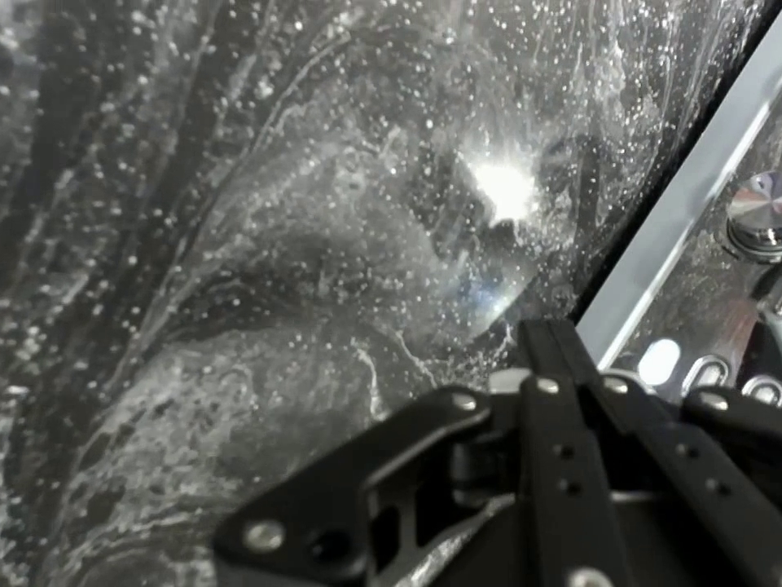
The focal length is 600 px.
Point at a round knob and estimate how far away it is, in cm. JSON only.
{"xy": [776, 209], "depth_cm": 20.4}
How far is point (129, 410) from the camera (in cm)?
15.0
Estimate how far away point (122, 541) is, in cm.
15.9
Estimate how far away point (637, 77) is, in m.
0.227
